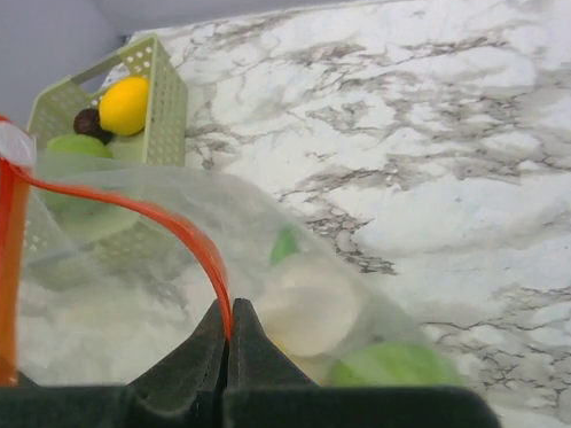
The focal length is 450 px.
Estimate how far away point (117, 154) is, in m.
0.613
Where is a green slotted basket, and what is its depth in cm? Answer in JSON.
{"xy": [117, 238], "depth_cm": 47.6}
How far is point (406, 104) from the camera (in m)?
0.444
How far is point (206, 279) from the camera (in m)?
0.459
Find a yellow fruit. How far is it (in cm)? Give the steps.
Location: (123, 106)
Opposite edges: (123, 79), (123, 134)
Size in pixels = 134 - 79 = 55 px
Physical size: about 7.0 cm
Depth = focal length * physical size / size in pixels = 450 * 7.0 / 55 = 57.3 cm
